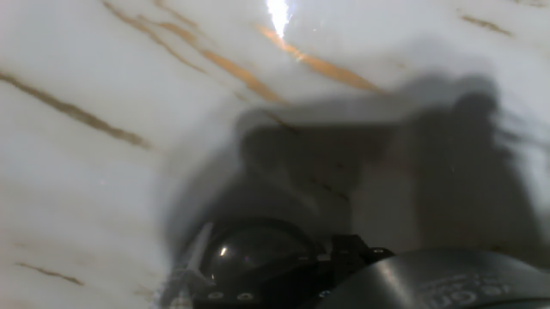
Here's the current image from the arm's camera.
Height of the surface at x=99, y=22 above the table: 0.0 cm.
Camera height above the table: 20.4 cm.
